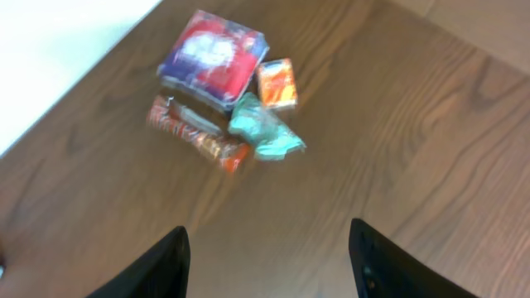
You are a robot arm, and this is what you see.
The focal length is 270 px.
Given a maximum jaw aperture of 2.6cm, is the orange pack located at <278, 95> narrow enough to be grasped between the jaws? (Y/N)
N
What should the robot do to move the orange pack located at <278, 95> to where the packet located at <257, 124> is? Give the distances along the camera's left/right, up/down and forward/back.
Left by 3.3cm, then down by 4.7cm, then back by 2.3cm
